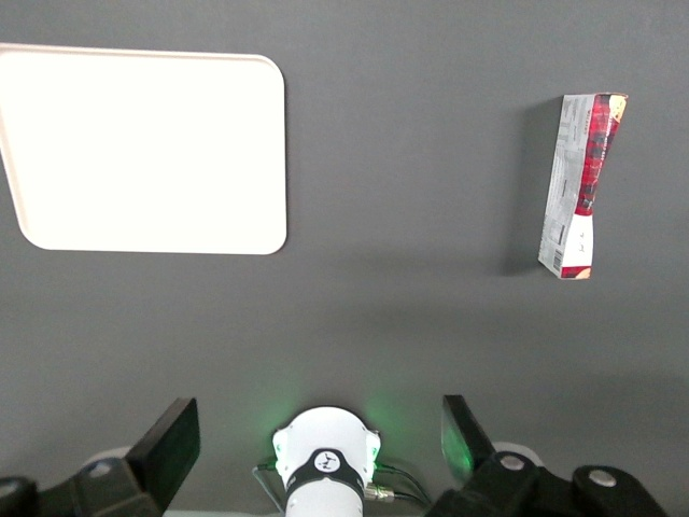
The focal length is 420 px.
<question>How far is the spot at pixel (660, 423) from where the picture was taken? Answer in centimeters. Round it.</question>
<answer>70 cm</answer>
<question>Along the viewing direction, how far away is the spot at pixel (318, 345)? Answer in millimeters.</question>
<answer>645 mm</answer>
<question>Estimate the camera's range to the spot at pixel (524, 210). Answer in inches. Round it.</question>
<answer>22 in</answer>
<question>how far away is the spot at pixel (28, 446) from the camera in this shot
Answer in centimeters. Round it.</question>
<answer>71 cm</answer>
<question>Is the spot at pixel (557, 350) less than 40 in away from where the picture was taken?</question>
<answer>yep</answer>
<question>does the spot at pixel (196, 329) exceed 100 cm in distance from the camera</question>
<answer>nope</answer>
